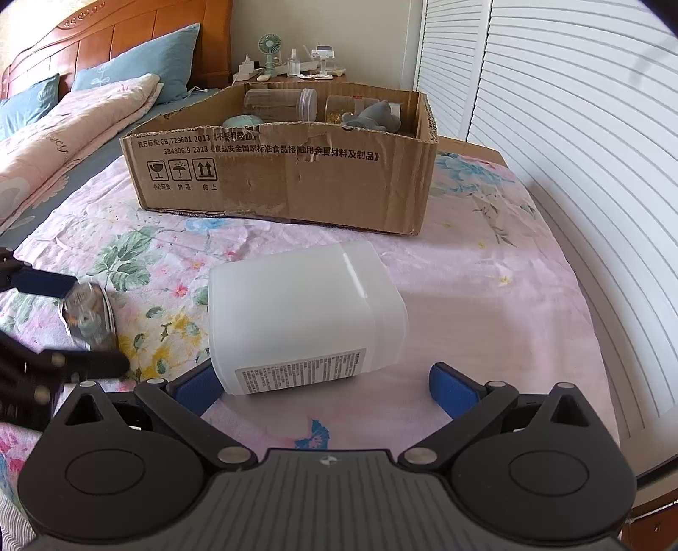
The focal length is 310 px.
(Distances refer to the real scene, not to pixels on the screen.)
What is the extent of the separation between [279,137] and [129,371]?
16.8cm

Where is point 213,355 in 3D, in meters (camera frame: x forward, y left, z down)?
(0.119, 0.046, 0.026)

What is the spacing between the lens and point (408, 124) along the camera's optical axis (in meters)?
0.366

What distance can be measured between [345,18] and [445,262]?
4.793 ft

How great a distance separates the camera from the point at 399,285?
19.5 cm

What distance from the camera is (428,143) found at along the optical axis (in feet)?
0.559

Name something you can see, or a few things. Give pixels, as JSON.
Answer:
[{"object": "clear plastic jar", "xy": [280, 104]}]

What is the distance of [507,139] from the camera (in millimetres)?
502

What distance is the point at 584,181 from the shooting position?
0.306m

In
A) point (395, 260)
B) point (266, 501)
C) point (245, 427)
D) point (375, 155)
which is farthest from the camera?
point (395, 260)

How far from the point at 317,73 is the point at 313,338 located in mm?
1376

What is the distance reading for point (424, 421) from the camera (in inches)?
5.26

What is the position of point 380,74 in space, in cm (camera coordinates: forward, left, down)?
(123.7, -24.7, -102.8)

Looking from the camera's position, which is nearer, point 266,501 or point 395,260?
point 266,501

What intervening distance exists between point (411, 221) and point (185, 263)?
16.1 centimetres

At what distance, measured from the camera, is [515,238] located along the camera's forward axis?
0.763 ft

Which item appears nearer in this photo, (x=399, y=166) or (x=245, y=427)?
(x=245, y=427)

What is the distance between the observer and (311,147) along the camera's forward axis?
0.188 meters
